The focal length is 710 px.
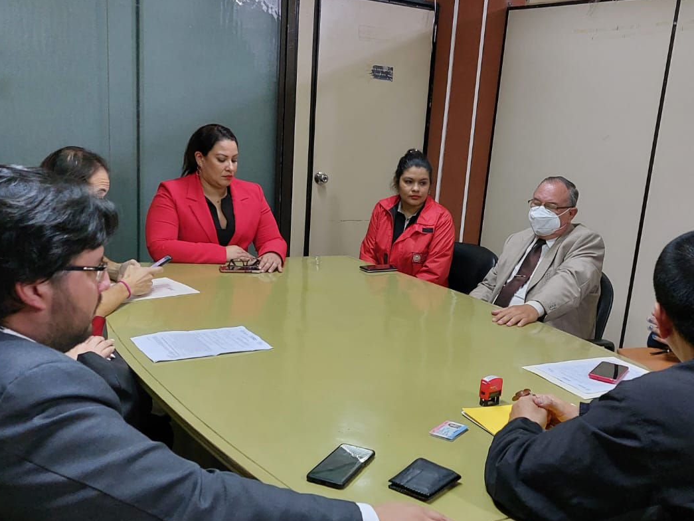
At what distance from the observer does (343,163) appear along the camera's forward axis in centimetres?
444

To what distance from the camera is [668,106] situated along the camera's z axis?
3444mm

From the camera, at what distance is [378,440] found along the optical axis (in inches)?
59.2

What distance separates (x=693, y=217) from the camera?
3317mm

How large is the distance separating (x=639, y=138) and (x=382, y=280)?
5.21 ft

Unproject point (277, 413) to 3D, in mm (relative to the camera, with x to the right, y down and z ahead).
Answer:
(-158, 350, 1617)

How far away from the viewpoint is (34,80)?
11.8ft

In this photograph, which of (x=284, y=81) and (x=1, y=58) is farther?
(x=284, y=81)

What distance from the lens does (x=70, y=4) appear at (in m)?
3.59

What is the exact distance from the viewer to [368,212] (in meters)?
4.60

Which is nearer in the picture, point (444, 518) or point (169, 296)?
point (444, 518)

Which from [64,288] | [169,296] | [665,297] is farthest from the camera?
[169,296]

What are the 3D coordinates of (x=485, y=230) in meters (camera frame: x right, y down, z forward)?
(0.91, -0.19, 4.64)

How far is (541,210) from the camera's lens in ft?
9.50

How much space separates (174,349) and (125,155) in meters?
2.10

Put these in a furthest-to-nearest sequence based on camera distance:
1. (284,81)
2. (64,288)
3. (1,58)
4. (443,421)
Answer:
(284,81), (1,58), (443,421), (64,288)

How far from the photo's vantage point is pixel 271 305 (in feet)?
8.43

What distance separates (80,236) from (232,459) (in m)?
0.58

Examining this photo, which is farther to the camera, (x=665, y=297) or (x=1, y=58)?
(x=1, y=58)

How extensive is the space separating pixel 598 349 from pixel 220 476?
156 cm

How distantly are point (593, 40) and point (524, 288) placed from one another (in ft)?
5.56

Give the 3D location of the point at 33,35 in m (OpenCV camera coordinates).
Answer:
(-1.47, -1.05, 3.54)

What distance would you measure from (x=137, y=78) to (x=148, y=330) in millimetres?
2018
